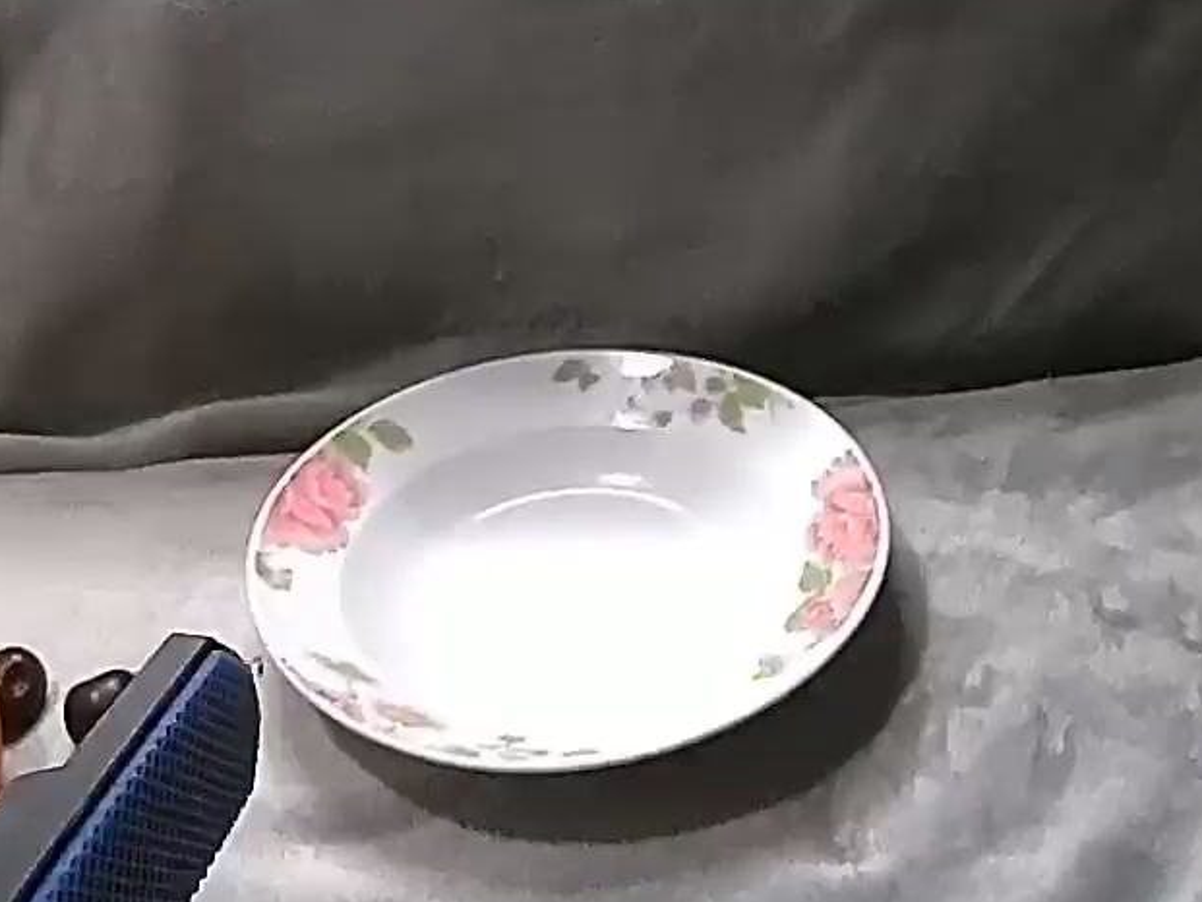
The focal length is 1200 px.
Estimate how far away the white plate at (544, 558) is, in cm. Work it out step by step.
Physical span ~ 17.4 cm
Opposite edges: (251, 605), (885, 515)
Span in pixels = sqrt((885 - 251)**2 + (605 - 515)**2) = 640 px
Depth = focal length * physical span / span in pixels = 1200 * 17.4 / 640 = 32.6 cm
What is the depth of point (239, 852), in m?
0.251
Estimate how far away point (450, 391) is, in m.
0.384
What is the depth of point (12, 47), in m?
0.337
